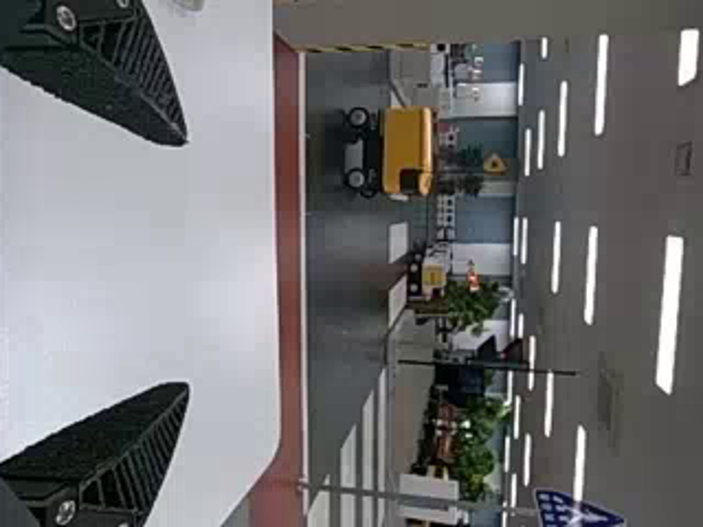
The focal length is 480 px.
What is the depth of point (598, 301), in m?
5.904
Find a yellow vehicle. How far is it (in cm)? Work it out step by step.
Position in the image: (394, 135)
Opposite edges: (391, 108), (391, 194)
Size in the image = 194 - 108 = 86 px
True size ~ 73.5 cm
Distance = focal length * true size / size in the image = 480 * 73.5 / 86 = 410.2 cm
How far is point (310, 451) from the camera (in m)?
3.438
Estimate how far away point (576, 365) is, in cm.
687.6
